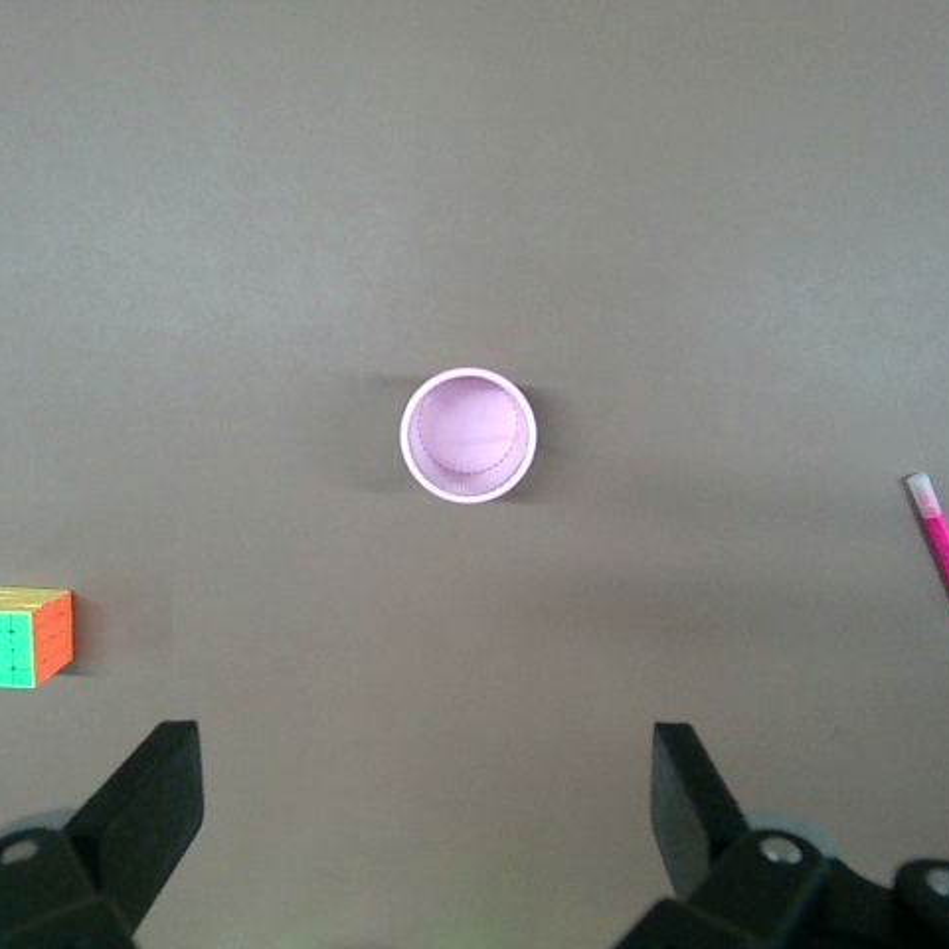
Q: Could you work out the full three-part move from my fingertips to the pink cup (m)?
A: Right 0.003m, up 0.069m, forward 0.443m.
